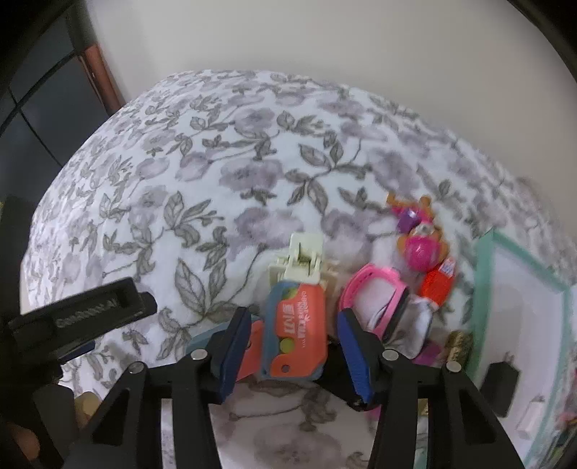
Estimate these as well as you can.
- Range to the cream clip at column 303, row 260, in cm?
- 14.7 centimetres
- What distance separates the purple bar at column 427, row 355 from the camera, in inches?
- 5.6 inches
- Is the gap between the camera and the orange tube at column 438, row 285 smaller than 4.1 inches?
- No
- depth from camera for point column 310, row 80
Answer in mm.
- 336 millimetres
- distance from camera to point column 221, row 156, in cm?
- 25.1 centimetres
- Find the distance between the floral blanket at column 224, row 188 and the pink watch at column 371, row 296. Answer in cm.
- 18.5 centimetres
